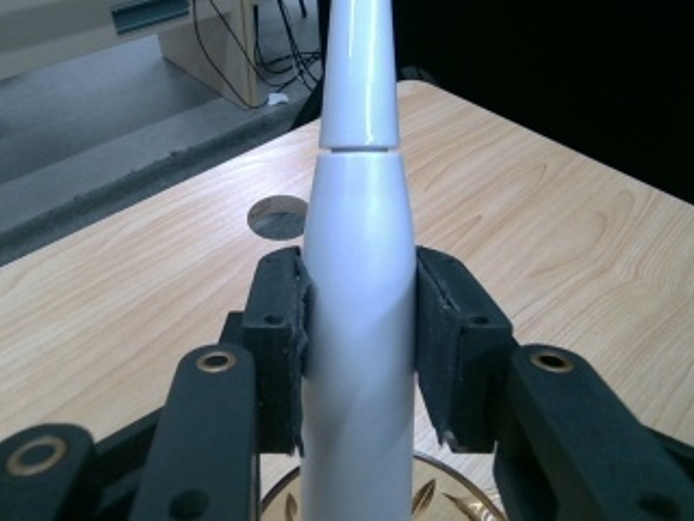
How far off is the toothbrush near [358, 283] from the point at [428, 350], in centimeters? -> Somewhere around 1.8 centimeters.
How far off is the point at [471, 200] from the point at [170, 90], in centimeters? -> Somewhere around 149.1 centimeters.
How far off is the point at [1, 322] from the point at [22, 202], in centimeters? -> Somewhere around 112.0 centimeters.
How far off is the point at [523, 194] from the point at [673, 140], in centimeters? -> Somewhere around 59.9 centimeters.
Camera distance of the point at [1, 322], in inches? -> Somewhere near 10.6 inches.
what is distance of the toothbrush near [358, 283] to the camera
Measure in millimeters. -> 91 millimeters from the camera.
